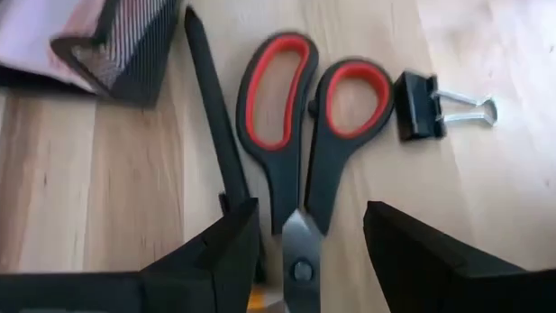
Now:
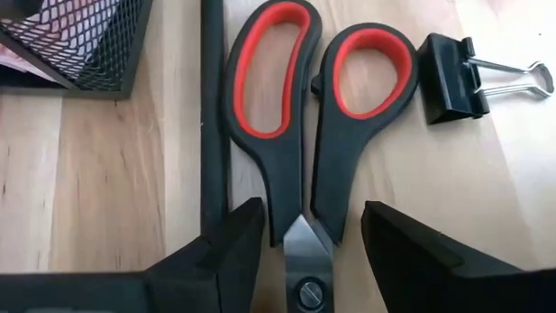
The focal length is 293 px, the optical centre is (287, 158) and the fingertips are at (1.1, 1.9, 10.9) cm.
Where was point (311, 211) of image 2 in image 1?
[305, 209]
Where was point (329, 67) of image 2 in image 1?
[323, 92]
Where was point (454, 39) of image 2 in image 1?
[422, 76]
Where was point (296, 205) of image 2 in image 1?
[293, 204]
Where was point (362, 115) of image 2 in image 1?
[348, 133]
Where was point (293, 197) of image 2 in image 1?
[291, 198]
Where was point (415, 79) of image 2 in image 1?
[391, 106]
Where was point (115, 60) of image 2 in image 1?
[144, 74]
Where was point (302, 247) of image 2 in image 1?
[296, 235]
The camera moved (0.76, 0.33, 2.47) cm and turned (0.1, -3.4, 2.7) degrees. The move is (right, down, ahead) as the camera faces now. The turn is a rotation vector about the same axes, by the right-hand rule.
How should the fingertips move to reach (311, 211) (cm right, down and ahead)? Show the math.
Match in image 1: (305, 209)
Lens distortion: small
Corrected for the turn = (305, 209) rotated by (-0.1, 3.4, -2.7) degrees = (325, 208)
Parallax in x = 325 − 311 = 14 px
Pixels from centre = 325 − 287 = 38 px
Depth = (focal length × move right − pixels from centre × move ahead) / parallax = (293 × 0.76 − 38 × 2.47) / 14 = (222.68 − 93.86) / 14 = 128.82 / 14 = 9.2 cm
Right of the camera = (x − centre x) × depth / focal length = (311 − 287) × 9.2 / 293 = 0.8 cm
Down from the camera = (y − centre y) × depth / focal length = (211 − 158) × 9.2 / 293 = 1.7 cm
Offset = (right, down, depth) − fingertips = (0.8, 1.7, 9.2) − (1.1, 1.9, 10.9) = (-0.3, -0.2, -1.7) cm
Is that point where the fingertips would close? yes
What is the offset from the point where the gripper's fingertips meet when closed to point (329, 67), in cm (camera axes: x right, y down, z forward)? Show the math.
Match in image 1: (323, 92)
Lens distortion: small
Corrected for the turn = (323, 92) rotated by (-0.1, 3.4, -2.7) degrees = (338, 90)
Parallax in y = 90 − 67 = 23 px
Pixels from centre = 90 − 158 = -68 px
Depth = (focal length × move down − pixels from centre × move ahead) / parallax = (293 × 0.33 − (-68) × 2.47) / 23 = (96.69 − (-167.96)) / 23 = 264.65 / 23 = 11.5 cm
Right of the camera = (x − centre x) × depth / focal length = (329 − 287) × 11.5 / 293 = 1.6 cm
Down from the camera = (y − centre y) × depth / focal length = (67 − 158) × 11.5 / 293 = -3.6 cm
Offset = (right, down, depth) − fingertips = (1.6, -3.6, 11.5) − (1.1, 1.9, 10.9) = (0.5, -5.5, 0.6) cm
Is that point where the fingertips would close? no
